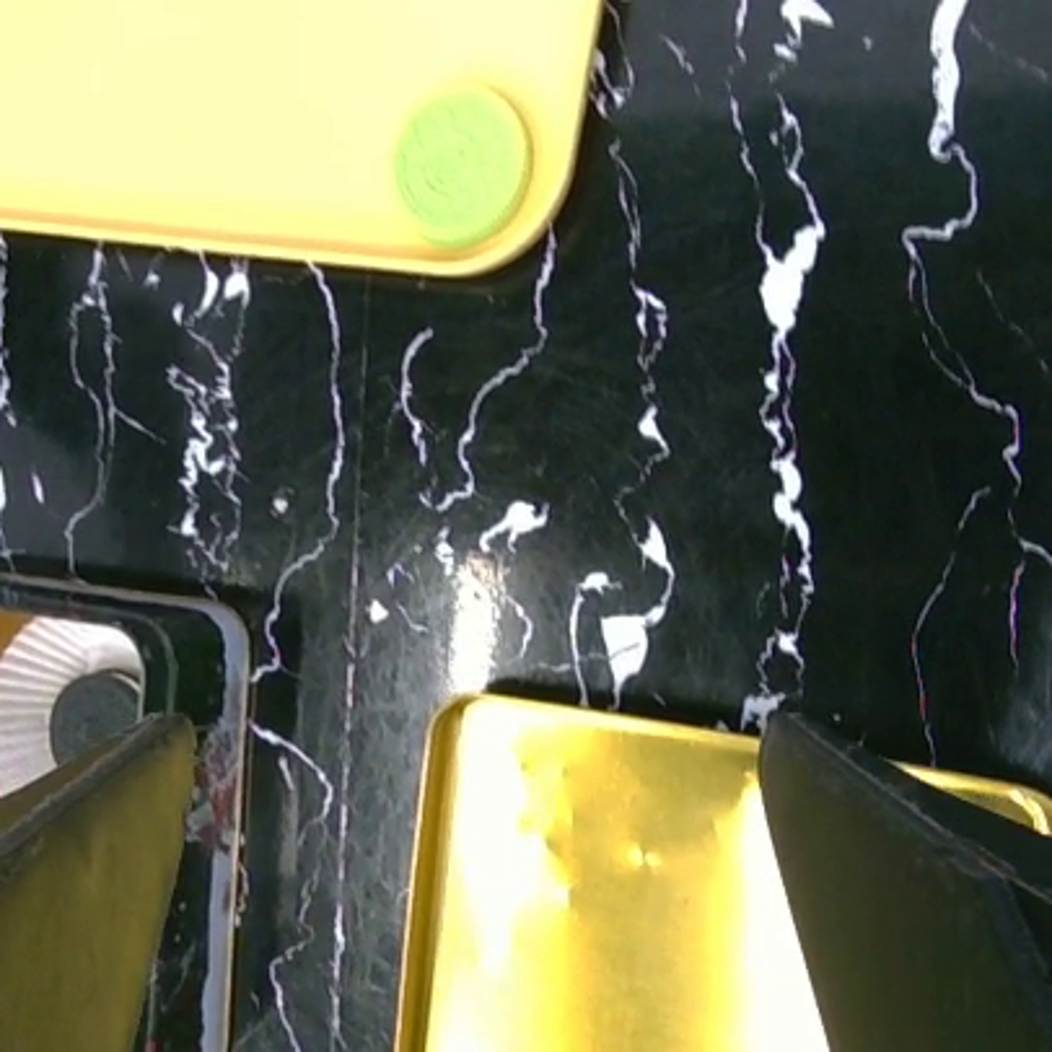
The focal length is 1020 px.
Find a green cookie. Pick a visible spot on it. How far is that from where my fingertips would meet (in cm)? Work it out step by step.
Where the fingertips would meet: at (472, 739), depth ≈ 14.9 cm
Green cookie: at (462, 161), depth ≈ 29.2 cm
Forward = object depth − fingertip depth = 29.2 − 14.9 = 14.3 cm
Right of the fingertips ≈ -0.5 cm
Down from the fingertips ≈ -14.8 cm
Total distance = √(forward² + right² + down²) = √(14.3² + (-0.5)² + (-14.8)²) = 20.6 cm
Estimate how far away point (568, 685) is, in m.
0.304
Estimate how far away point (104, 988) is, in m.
0.113
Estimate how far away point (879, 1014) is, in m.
0.104
